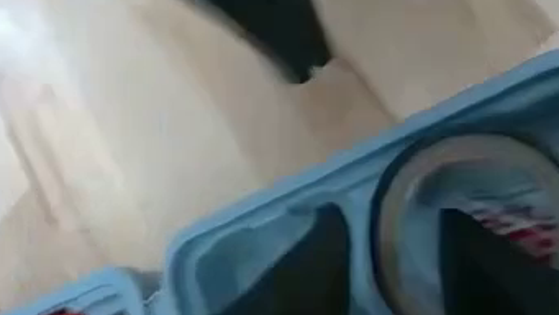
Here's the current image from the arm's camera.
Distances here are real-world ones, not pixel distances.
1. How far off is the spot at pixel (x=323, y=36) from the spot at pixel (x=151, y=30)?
The distance is about 0.093 meters.
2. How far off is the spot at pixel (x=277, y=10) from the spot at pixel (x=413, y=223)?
The distance is about 0.055 meters.
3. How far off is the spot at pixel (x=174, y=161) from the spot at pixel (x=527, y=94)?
The distance is about 0.119 meters.
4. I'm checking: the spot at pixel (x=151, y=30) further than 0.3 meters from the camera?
no
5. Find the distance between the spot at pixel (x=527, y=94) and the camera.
It's about 0.104 meters away.
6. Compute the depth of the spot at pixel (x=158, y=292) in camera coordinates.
The camera is 0.155 meters from the spot at pixel (x=158, y=292).
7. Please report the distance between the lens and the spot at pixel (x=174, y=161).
Around 0.186 meters.
